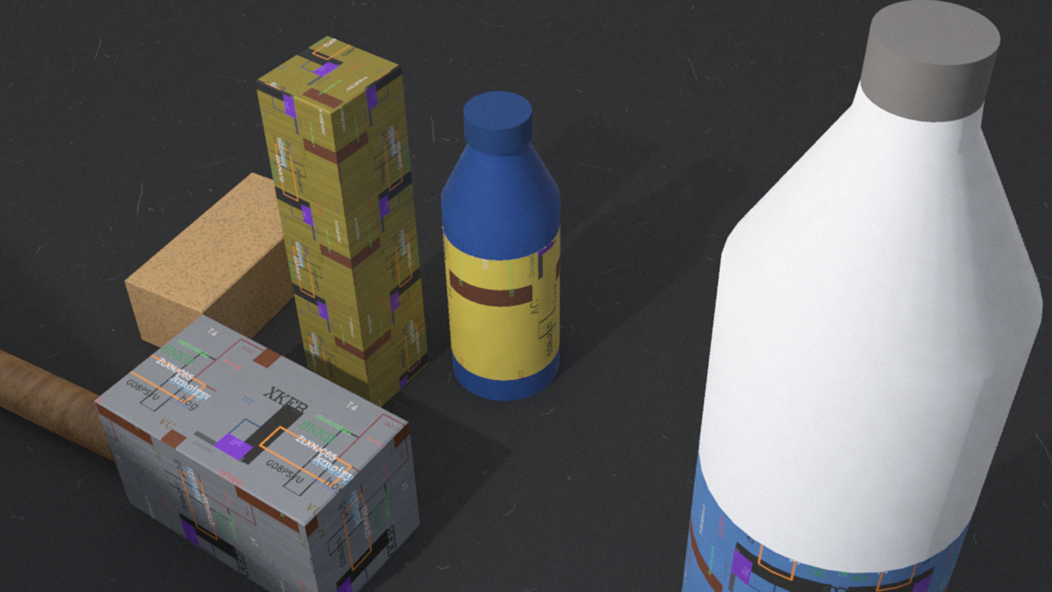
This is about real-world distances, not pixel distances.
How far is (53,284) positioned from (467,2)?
1.246 feet

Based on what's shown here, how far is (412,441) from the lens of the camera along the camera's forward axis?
2.042ft

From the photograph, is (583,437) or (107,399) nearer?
(107,399)

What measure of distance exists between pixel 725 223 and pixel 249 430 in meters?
0.328

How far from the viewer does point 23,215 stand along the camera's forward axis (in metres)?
0.759

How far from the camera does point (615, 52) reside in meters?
0.885

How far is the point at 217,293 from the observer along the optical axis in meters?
0.640

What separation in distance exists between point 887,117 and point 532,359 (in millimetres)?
338

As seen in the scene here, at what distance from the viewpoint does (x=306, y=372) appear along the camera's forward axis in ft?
1.833

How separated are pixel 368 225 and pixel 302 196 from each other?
0.104 ft

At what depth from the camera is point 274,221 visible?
682 millimetres

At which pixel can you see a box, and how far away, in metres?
(262, 461), 0.521 metres

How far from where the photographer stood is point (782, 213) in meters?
0.339

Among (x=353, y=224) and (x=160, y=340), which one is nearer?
(x=353, y=224)

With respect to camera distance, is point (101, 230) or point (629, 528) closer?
point (629, 528)

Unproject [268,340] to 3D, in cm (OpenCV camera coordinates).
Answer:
(-13.7, 2.4, 67.6)

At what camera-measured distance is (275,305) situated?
687mm

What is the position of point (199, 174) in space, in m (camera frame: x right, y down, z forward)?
(-0.201, -0.075, 0.786)
